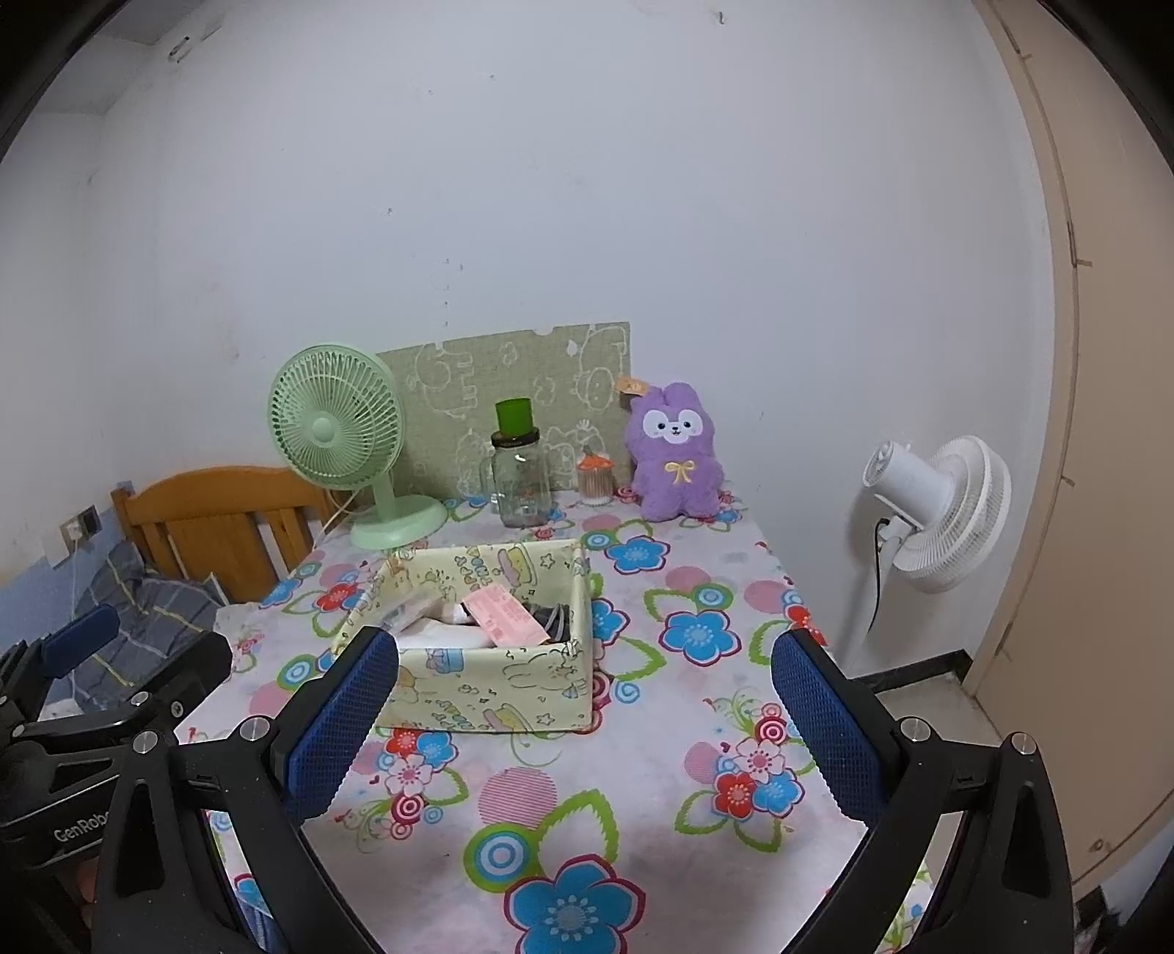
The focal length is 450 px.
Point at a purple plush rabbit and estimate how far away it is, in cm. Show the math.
Pixel: (679, 478)
Edge pixels: (633, 459), (712, 446)
Apparent span = √((712 - 633)² + (459 - 446)²) = 80 px
Physical span ≈ 12.1 cm
Distance from the camera = focal length × physical span / apparent span = 450 × 12.1 / 80 = 68.1 cm
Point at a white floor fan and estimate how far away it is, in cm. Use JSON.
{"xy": [952, 501], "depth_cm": 56.0}
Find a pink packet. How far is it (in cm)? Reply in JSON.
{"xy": [499, 614], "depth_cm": 37.0}
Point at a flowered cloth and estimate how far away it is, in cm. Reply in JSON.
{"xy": [687, 823], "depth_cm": 24.4}
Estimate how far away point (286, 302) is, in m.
0.661
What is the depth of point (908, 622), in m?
0.927
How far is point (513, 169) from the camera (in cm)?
57.8
